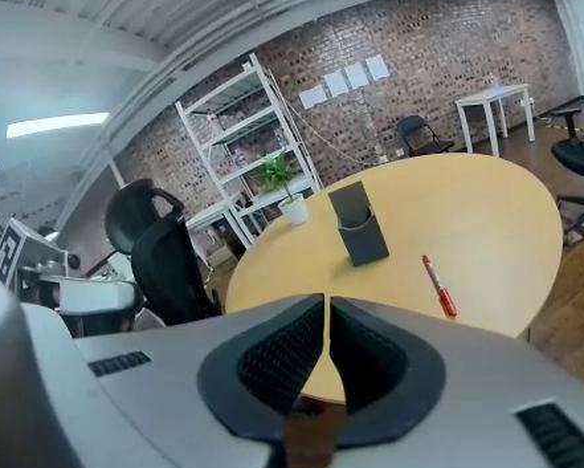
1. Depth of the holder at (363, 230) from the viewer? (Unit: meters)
0.391 meters
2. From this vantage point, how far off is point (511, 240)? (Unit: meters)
0.227 meters
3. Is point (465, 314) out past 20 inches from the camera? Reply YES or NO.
NO
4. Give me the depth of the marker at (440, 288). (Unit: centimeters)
26.5 centimeters
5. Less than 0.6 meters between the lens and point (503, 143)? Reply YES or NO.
NO
